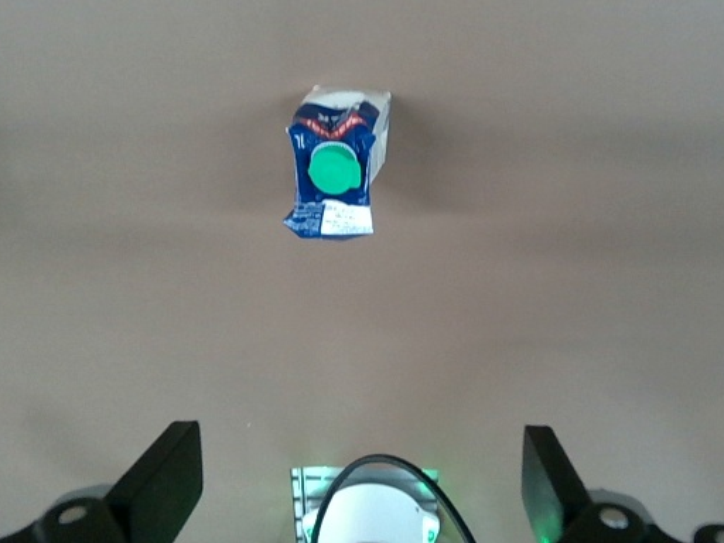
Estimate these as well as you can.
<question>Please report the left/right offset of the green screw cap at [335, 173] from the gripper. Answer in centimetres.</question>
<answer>left 3.2 cm</answer>
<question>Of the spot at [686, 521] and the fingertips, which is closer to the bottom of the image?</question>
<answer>the spot at [686, 521]</answer>
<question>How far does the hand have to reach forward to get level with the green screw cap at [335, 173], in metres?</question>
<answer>0.208 m</answer>
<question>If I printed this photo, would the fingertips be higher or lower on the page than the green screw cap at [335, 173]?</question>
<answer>lower</answer>
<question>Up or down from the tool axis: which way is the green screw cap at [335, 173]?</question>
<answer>up</answer>
